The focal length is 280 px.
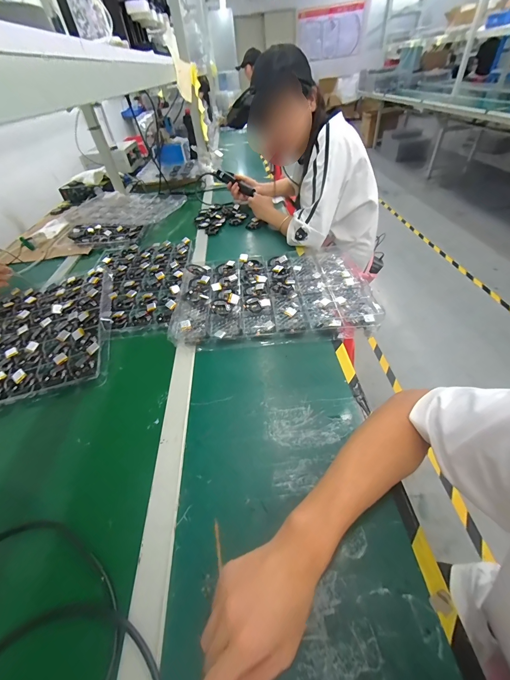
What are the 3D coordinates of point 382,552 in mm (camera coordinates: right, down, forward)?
(147, 245, 320)

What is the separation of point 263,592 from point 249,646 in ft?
0.120

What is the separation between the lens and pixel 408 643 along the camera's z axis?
26.8cm

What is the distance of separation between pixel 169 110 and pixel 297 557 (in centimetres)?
222.3

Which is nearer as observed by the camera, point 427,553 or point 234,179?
point 427,553

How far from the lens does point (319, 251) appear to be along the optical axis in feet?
2.838

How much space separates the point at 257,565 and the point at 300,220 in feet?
2.658

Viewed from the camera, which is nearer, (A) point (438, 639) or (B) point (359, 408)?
(A) point (438, 639)

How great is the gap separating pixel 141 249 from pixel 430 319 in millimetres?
1670

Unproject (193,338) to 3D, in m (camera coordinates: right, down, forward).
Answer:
(-0.129, -0.003, 0.576)

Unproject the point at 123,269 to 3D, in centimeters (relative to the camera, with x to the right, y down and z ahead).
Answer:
(-40.0, -21.5, 84.7)

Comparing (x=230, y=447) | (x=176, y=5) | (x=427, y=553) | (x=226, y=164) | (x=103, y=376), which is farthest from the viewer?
(x=226, y=164)

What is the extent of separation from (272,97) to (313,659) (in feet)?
3.718

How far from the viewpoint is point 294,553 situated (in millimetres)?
283

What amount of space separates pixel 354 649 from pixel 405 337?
1.822 m

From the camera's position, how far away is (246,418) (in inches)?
18.10

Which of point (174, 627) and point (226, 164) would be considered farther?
point (226, 164)

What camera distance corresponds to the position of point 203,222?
1.053m

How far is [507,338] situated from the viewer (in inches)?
60.42

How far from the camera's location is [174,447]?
42.9cm

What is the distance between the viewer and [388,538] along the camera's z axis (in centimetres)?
32.8

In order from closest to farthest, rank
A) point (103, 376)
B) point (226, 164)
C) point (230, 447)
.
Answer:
point (230, 447), point (103, 376), point (226, 164)

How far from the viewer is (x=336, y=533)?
0.294 meters
